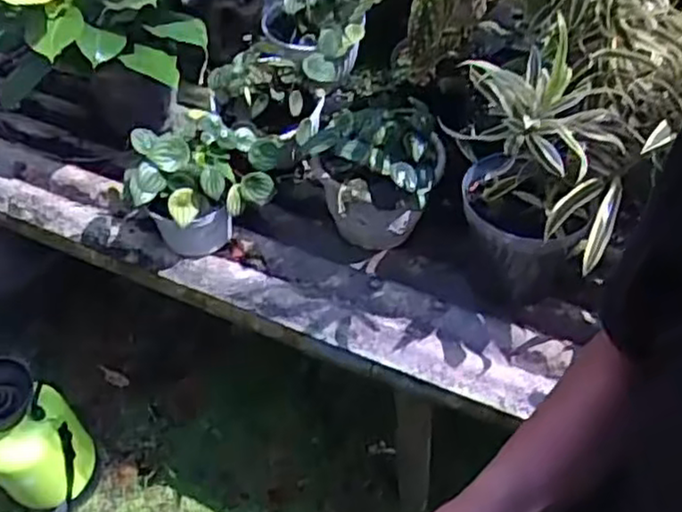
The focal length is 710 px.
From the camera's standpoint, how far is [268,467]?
1.47m

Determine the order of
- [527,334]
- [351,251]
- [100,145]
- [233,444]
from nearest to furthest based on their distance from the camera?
[527,334]
[351,251]
[100,145]
[233,444]

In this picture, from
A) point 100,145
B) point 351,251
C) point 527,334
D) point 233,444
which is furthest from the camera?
point 233,444

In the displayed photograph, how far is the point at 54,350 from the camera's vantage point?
61.06 inches

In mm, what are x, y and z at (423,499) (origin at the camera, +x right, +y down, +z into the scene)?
(161, 472, 1379)

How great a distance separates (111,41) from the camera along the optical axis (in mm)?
1071

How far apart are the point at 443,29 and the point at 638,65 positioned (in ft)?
1.08

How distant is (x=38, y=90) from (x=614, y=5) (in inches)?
39.63

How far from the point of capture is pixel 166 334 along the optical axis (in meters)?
1.64

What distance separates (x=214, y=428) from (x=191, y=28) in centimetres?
82.6

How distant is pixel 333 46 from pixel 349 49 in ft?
0.21

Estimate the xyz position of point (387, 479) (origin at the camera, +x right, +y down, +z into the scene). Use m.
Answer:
(0.093, 0.447, 1.421)

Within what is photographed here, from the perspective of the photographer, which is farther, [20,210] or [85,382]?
[85,382]

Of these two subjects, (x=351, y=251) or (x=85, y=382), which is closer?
(x=351, y=251)

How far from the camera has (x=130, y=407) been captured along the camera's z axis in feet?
5.13

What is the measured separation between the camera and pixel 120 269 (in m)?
1.17

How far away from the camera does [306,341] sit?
3.544 feet

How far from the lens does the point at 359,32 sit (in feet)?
3.98

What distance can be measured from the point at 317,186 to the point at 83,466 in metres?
0.71

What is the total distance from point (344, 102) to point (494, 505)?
39.84 inches

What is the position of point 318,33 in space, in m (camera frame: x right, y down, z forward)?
(-0.036, -0.360, 1.150)

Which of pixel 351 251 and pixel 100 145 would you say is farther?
pixel 100 145

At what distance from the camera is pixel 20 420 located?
4.051 ft
